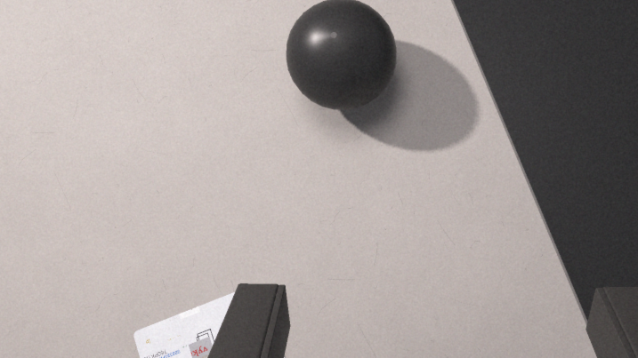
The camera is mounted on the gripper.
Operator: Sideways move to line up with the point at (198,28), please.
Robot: Left: 142mm
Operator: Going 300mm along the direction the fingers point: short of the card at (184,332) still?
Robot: No
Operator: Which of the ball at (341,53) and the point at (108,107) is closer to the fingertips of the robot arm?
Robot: The ball at (341,53)
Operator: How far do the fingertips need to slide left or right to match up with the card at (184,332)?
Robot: Left: 136mm
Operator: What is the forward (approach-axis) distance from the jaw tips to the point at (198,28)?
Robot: 279mm
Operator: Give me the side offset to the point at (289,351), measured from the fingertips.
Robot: Left: 69mm
